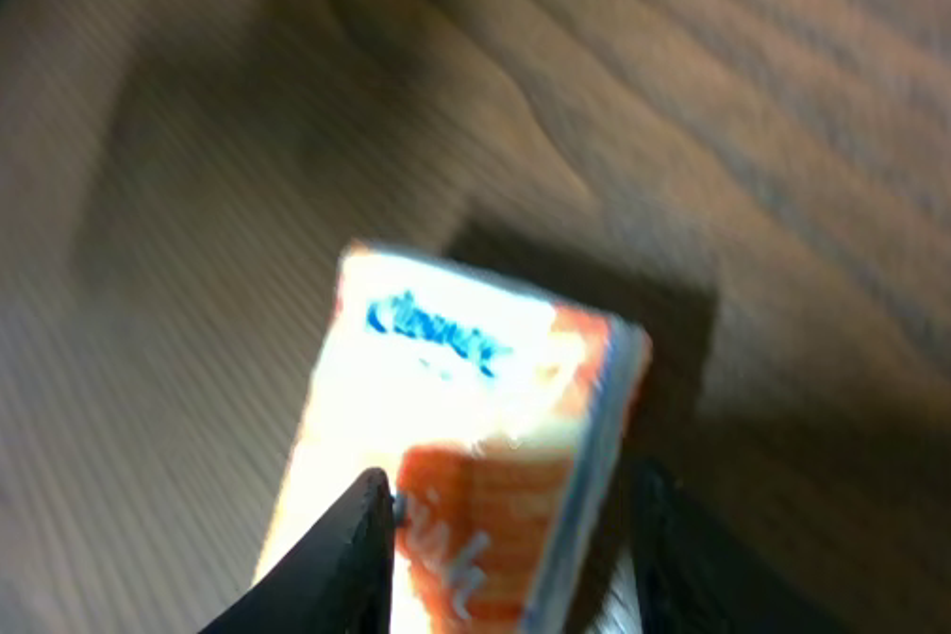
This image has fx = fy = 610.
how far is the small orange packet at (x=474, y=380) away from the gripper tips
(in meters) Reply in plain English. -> Distance from the claw tips to the small orange packet at (x=474, y=380) is estimated at 0.022 m.
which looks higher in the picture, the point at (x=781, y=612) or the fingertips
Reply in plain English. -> The fingertips are higher in the picture.
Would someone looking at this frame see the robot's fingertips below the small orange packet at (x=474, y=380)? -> Yes.
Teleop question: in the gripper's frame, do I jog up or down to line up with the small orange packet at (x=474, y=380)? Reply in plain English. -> To aim directly at the small orange packet at (x=474, y=380), the end effector must shift, in its own frame, up.
